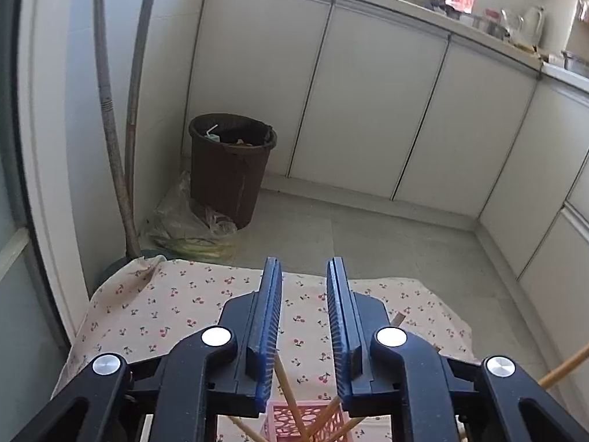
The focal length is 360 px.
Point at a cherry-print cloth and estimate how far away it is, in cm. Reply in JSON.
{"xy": [156, 301], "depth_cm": 47.4}
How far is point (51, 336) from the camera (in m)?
0.33
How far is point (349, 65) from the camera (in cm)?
109.7
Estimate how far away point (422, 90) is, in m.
1.13
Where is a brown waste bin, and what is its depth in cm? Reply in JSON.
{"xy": [227, 162], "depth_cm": 94.3}
